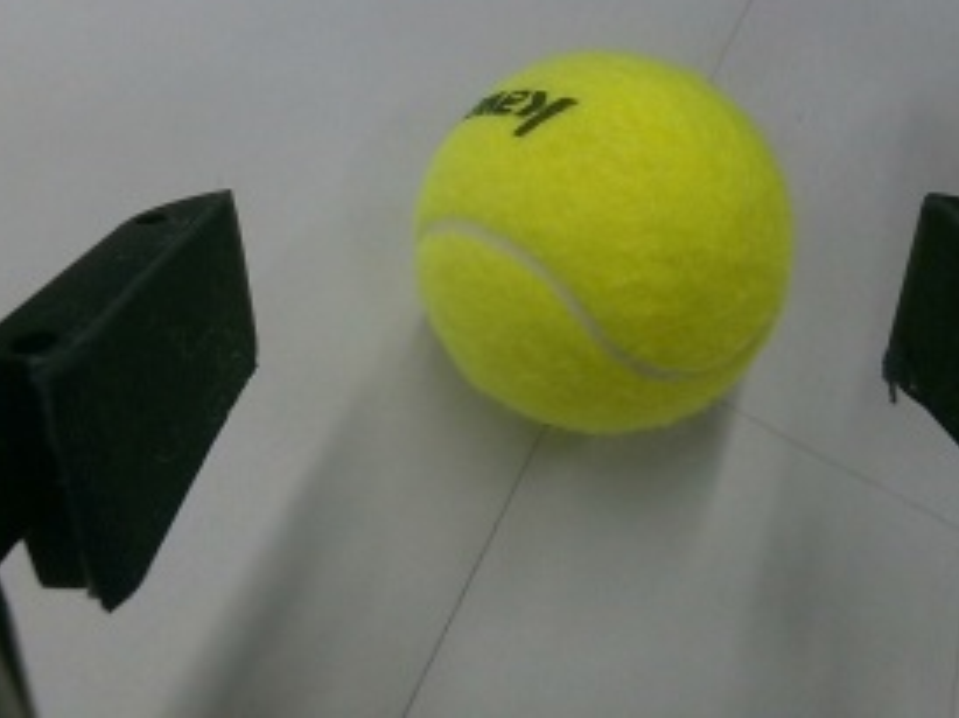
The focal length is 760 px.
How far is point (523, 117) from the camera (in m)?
0.114
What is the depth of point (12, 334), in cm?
6.5
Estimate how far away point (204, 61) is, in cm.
18.4
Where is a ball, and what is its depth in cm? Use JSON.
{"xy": [603, 243], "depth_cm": 10.6}
